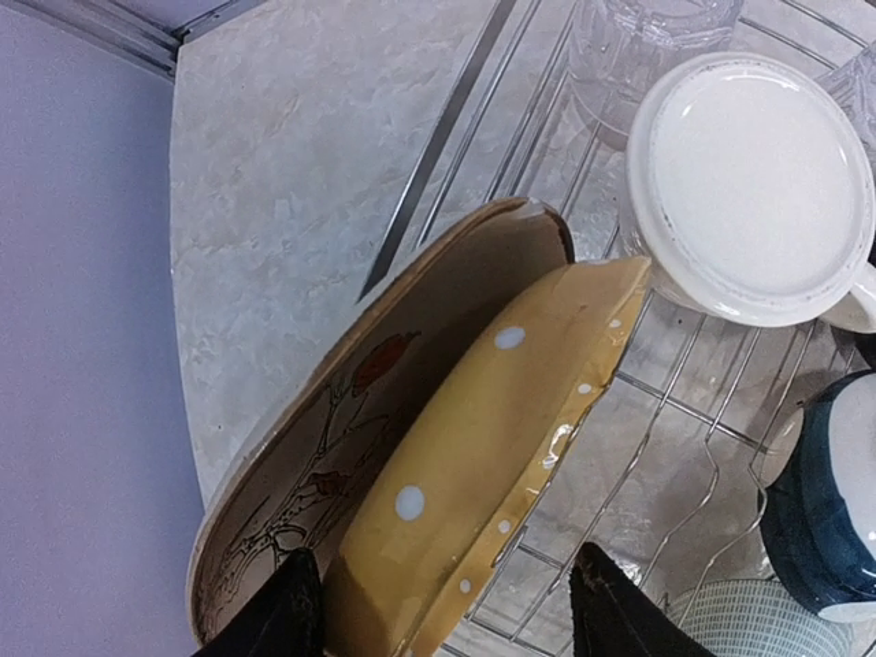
Where would you grab the rack near <659, 482>, its left or right side, to pull it in toward the middle of the image?
A: right B: left
B
Reading the image line by line, starting at the top like a page of text, which of the cream mug near <749, 204> or the navy mug near <819, 516> comes later?
A: the cream mug B: the navy mug
B
Stitching this image onto the left end of a panorama, would the cream bird-patterned plate near <296, 485> sit nearer the stitch line than the far edge?
A: no B: yes
A
